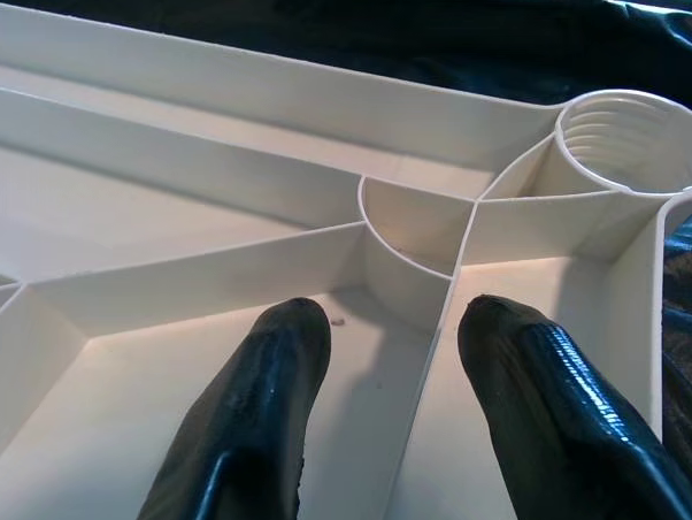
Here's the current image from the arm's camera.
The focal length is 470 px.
Input: Which one's further back, the spot at pixel (x=56, y=429) or the empty threaded corner socket at (x=633, y=145)? Format: JSON
Output: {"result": "empty threaded corner socket at (x=633, y=145)"}
Input: I want to know how far the spot at pixel (x=500, y=319) is from the camera. [m] Format: JSON
Output: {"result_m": 0.082}
Input: depth of the spot at pixel (x=362, y=275)
[m] Format: JSON
Output: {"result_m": 0.149}
Input: depth check: the spot at pixel (x=562, y=75) vs the spot at pixel (x=398, y=215), which is farther
Format: JSON
Output: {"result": "spot at pixel (x=562, y=75)"}
Input: What depth would a depth sensor at the camera report for the spot at pixel (x=671, y=36), in m? Format: JSON
Output: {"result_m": 0.223}
Input: Is the spot at pixel (x=121, y=169) more than 0.11 meters from where the picture was taken? Format: JSON
Output: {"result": true}
